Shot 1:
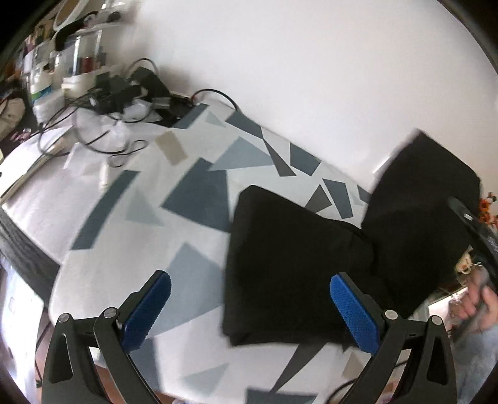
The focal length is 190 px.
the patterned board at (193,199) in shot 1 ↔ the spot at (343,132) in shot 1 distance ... 40.3 centimeters
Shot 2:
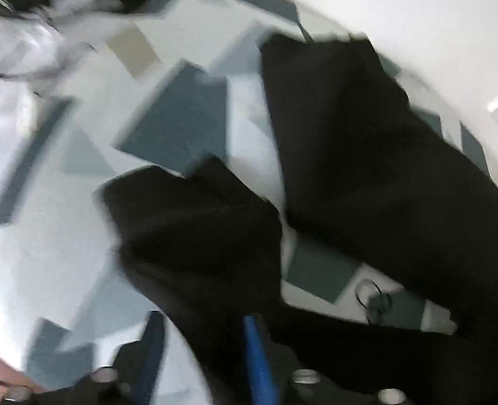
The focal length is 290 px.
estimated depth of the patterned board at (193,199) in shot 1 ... 26.9 centimeters
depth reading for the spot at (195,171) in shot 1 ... 29.6 centimeters
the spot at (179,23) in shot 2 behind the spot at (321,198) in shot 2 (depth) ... 4.4 centimeters
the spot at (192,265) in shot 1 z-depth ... 21.9 centimeters
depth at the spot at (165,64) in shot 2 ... 28.4 centimeters
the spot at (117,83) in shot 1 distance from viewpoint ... 28.3 centimeters
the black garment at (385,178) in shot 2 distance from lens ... 27.5 centimeters
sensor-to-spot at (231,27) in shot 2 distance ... 32.7 centimeters
